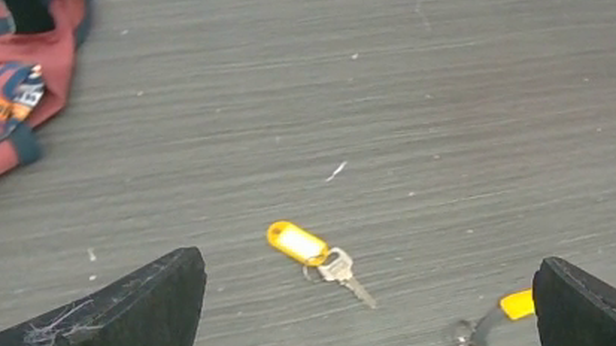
Q: Lateral shift needed to align the end effector with the yellow tag seen at (284, 234), in cm? Roughly is fine.
A: left by 6 cm
Q: How far must you still advance to be level with the yellow tag seen at (284, 234), in cm? Roughly is fine.
A: 17 cm
